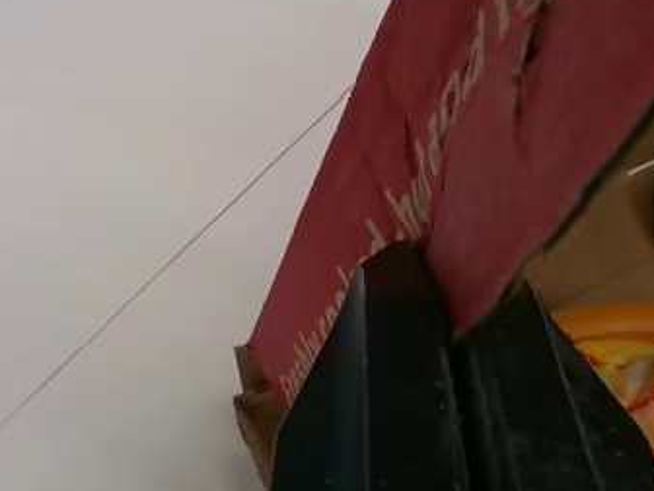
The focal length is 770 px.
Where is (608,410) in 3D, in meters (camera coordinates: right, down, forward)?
(0.025, 0.014, 0.067)

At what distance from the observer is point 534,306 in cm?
7.4

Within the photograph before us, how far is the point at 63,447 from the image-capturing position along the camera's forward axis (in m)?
0.236

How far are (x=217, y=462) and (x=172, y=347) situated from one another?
0.146 ft

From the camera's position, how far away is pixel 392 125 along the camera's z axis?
102 mm

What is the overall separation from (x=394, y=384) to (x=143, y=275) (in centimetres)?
22.6

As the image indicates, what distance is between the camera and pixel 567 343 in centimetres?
7.2

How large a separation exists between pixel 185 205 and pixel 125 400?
0.086 metres

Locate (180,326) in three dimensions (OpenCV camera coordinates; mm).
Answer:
(-50, 27, 266)

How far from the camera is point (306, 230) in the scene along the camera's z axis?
142 mm

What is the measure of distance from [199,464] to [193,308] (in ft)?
0.189

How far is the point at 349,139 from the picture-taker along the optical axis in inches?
4.56

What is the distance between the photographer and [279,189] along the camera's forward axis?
1.023 feet

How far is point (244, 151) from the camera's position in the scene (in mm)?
325

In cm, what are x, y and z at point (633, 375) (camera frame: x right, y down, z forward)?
(9.6, 4.0, 23.9)

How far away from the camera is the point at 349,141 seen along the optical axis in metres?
0.116
